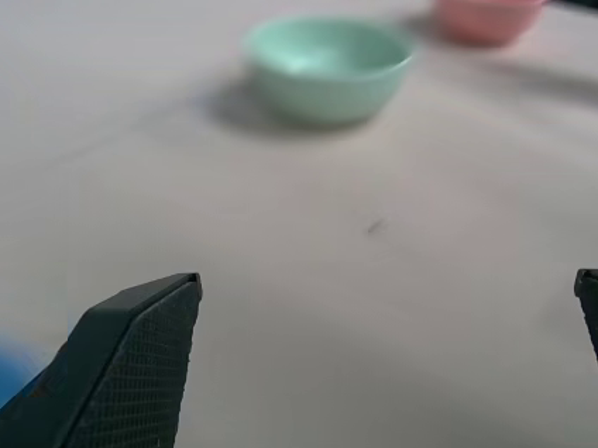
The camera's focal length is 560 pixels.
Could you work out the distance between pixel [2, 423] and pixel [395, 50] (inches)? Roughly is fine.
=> 17 inches.
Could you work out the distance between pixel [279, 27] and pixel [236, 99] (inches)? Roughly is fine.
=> 3 inches.
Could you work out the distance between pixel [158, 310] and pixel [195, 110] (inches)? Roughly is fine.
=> 15 inches.
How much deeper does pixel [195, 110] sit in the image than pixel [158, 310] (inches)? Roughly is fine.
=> 14 inches.
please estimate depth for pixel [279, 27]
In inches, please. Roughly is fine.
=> 19 inches.
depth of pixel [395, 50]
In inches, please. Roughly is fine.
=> 18 inches.
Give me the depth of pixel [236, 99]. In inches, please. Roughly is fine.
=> 18 inches.
